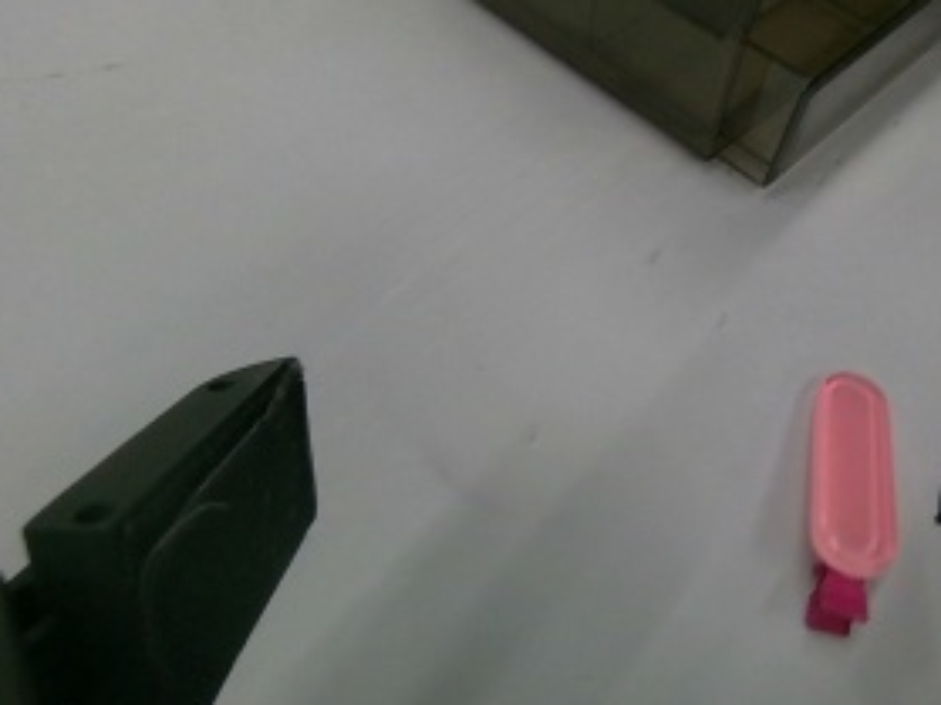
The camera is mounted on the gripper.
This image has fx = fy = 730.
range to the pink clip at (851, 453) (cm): 14
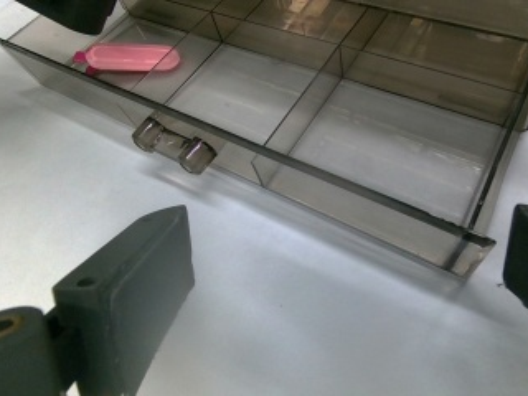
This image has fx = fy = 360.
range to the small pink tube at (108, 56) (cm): 18
